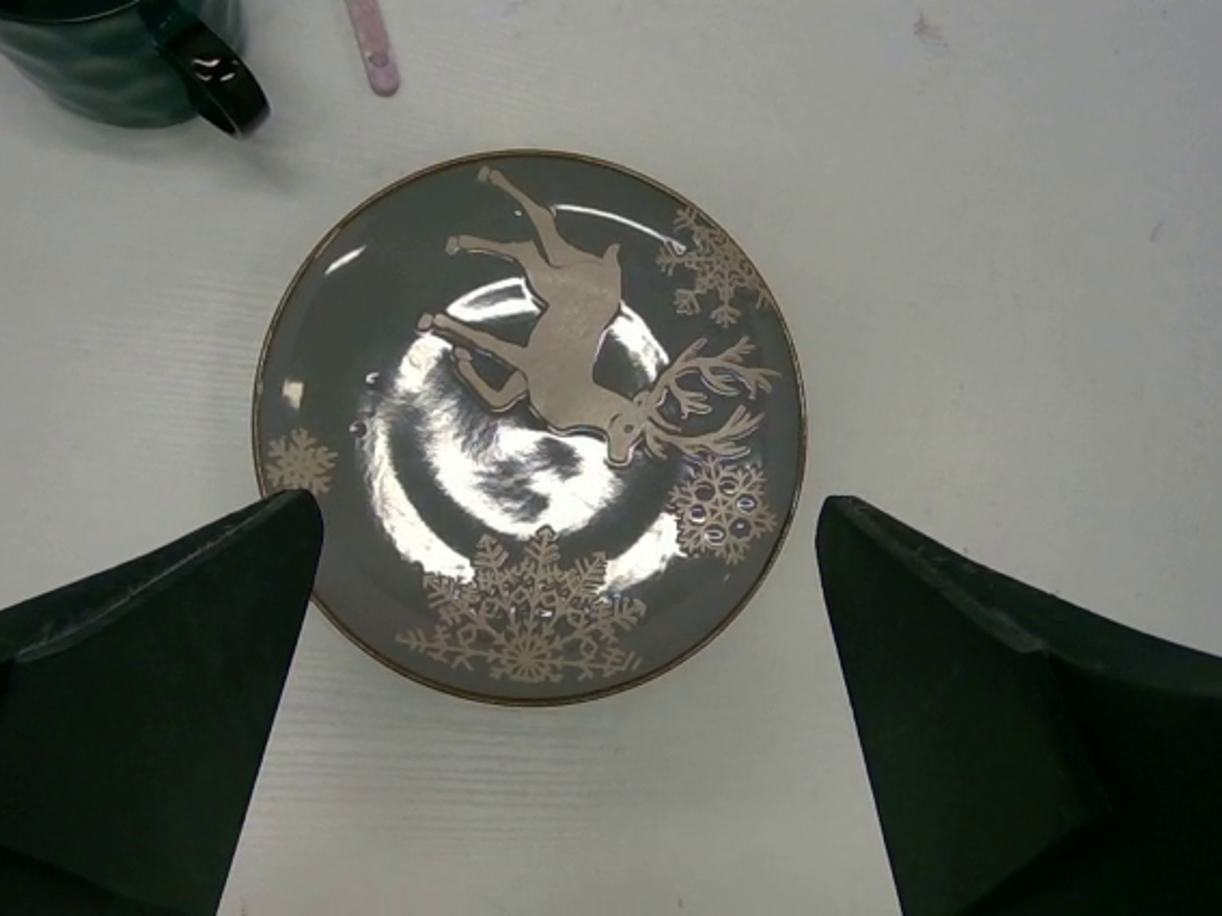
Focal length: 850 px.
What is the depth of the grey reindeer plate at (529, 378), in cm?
32.4
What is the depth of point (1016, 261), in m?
0.394
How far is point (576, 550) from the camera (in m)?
0.334
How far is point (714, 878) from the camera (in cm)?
33.6
